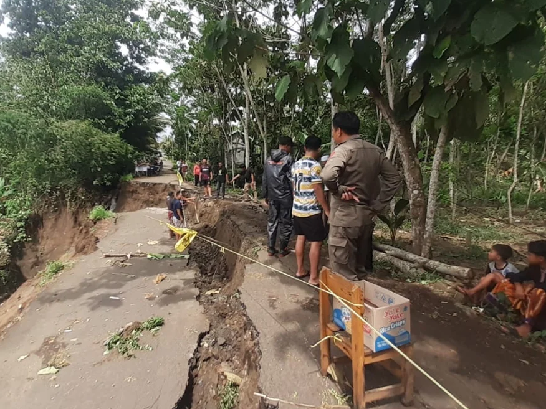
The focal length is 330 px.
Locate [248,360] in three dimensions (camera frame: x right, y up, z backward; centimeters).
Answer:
(-24, -149, -319)

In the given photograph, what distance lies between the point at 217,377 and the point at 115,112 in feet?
50.1

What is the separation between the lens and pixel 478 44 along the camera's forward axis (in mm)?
2183

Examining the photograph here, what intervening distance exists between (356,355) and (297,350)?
1.08 meters

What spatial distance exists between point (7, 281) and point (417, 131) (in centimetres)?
1248

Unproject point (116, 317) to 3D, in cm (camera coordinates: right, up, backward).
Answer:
(-221, -159, -459)

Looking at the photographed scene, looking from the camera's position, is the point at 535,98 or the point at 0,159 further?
the point at 0,159

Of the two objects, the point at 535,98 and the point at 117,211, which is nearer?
the point at 535,98

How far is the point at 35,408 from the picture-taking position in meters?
3.02

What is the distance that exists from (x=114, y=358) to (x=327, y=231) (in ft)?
9.62

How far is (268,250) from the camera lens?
5.12 m

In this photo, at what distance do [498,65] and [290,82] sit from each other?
1.89 metres

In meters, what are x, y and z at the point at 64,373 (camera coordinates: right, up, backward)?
(-2.25, -1.82, -3.46)

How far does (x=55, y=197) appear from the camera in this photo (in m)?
13.2

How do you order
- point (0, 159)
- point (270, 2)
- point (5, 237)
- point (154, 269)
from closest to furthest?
point (154, 269) → point (270, 2) → point (5, 237) → point (0, 159)

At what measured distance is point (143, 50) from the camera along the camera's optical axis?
57.6 feet

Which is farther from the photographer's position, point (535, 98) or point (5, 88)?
point (5, 88)

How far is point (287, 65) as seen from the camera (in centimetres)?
414

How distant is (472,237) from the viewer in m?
6.76

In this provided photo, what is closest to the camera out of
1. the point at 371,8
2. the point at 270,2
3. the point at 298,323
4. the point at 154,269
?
the point at 371,8

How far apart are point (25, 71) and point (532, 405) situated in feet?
64.5

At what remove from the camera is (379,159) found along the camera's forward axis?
2722 mm

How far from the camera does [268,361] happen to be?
2.79 metres
